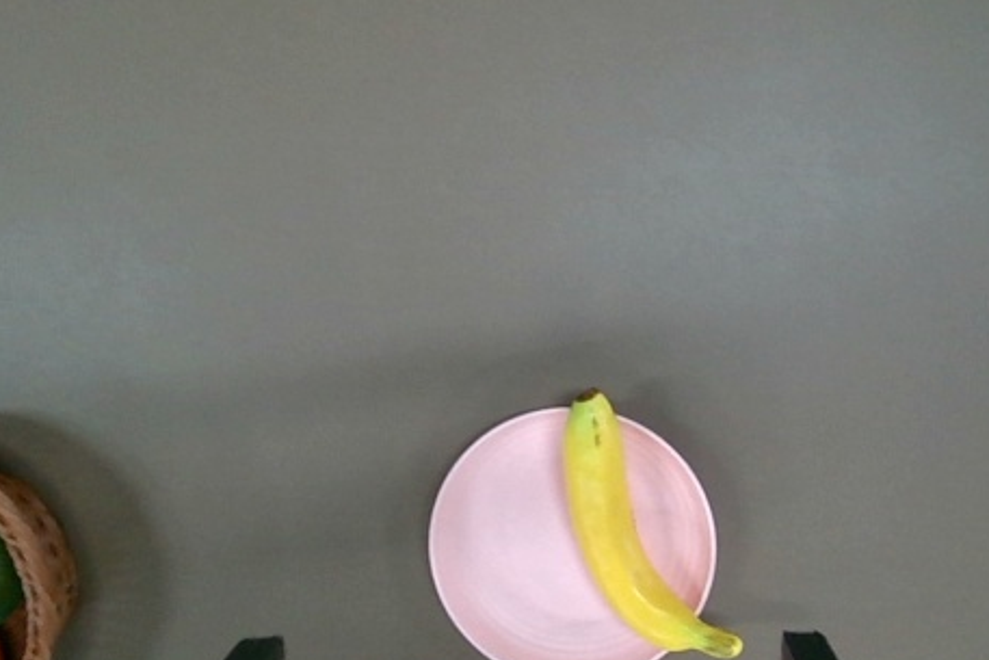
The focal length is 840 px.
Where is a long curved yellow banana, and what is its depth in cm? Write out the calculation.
Location: (630, 581)
Endpoints: (568, 429), (689, 649)
Span in pixels = √((689 - 568)² + (649 - 429)²) = 251 px
Actual span ≈ 16.6 cm
Distance from the camera = focal length · actual span / span in pixels = 840 · 16.6 / 251 = 55.6 cm
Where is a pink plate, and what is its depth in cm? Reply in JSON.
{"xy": [509, 570], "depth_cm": 59.0}
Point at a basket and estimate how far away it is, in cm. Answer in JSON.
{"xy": [18, 516], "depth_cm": 54.5}
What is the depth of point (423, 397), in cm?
59.0
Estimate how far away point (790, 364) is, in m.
0.576
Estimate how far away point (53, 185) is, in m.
0.587
